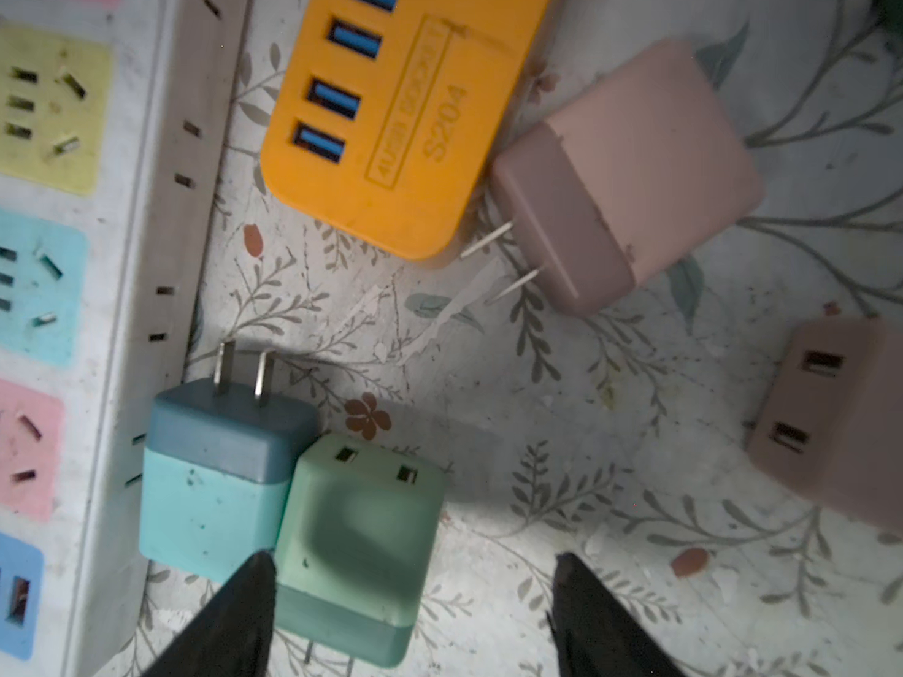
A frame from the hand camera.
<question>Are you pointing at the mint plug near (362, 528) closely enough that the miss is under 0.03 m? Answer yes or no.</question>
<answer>yes</answer>
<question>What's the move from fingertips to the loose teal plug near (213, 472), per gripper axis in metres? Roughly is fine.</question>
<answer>The loose teal plug near (213, 472) is 0.05 m to the left, 0.01 m up and 0.02 m forward.</answer>
